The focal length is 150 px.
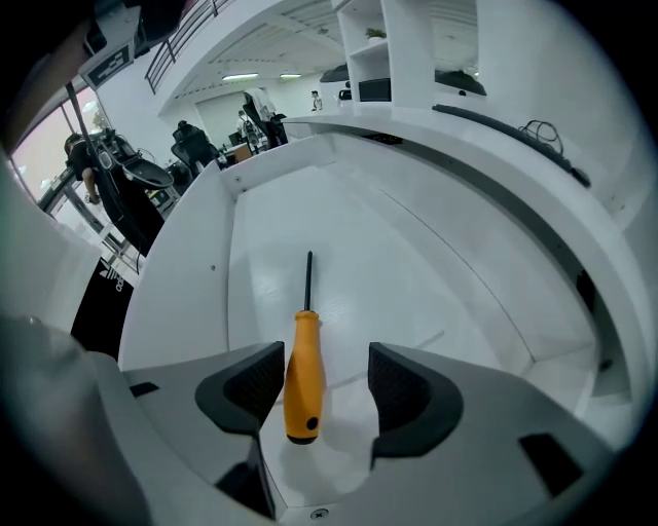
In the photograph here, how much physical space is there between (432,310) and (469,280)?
0.192 ft

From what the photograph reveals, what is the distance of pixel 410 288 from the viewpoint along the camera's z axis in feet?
0.445

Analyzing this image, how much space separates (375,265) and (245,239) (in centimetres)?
18.2

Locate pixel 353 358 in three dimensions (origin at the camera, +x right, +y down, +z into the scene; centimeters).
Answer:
(2.2, 7.3, 11.1)

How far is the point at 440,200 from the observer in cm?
14.1

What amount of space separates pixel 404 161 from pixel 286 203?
18.8 centimetres

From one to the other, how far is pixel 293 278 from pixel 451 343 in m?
0.160

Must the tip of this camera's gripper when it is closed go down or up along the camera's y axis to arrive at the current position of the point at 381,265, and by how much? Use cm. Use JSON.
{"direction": "up", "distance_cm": 5.3}

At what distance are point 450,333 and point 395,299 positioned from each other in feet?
0.191

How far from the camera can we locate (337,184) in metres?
0.261

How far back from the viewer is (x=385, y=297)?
13.5 cm

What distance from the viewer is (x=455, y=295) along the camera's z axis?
4.80 inches

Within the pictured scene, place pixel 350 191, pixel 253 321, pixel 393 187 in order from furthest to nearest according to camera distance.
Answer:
pixel 350 191, pixel 393 187, pixel 253 321

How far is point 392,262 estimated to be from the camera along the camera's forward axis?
154mm

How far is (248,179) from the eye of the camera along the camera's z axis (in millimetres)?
296

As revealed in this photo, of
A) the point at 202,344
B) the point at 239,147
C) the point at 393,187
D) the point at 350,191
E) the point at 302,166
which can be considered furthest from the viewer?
the point at 239,147

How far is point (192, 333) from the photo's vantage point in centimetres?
9.1

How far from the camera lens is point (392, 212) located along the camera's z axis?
200 mm

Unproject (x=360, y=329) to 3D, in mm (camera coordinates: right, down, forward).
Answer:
(30, 53, 123)

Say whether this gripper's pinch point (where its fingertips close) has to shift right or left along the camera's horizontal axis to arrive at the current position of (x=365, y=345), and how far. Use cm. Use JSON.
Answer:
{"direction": "right", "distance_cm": 4.0}

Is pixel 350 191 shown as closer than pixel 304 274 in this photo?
No

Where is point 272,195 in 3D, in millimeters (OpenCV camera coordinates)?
(-99, -134, 272)

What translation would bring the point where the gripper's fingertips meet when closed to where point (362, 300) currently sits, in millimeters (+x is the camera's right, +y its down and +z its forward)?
(41, -22, 30)

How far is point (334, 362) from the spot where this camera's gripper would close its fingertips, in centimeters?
2.8

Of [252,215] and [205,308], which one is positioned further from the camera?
[252,215]

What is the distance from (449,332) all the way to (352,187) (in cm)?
24.9

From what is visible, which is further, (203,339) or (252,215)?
(252,215)
